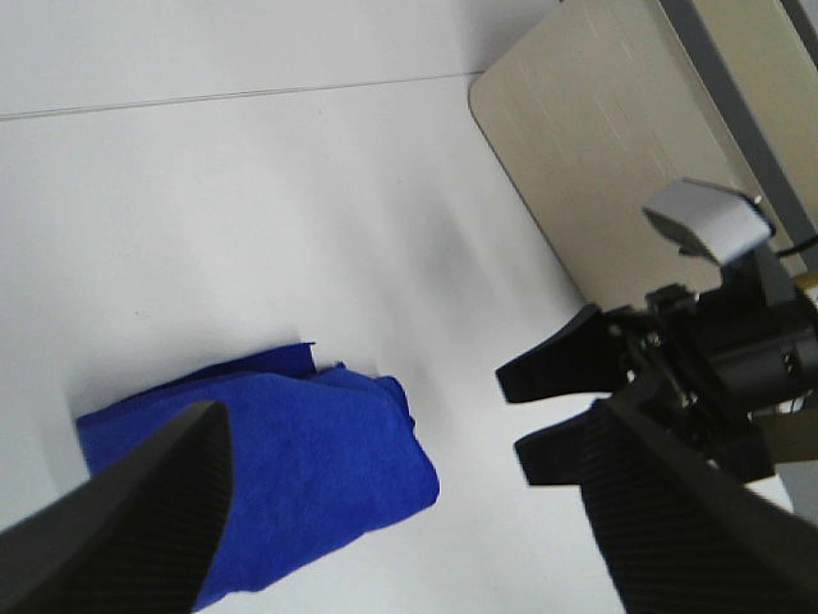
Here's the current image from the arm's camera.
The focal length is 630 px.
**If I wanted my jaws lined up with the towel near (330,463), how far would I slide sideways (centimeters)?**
4.0 cm to the left

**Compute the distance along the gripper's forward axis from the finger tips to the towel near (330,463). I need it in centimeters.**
19.1 cm

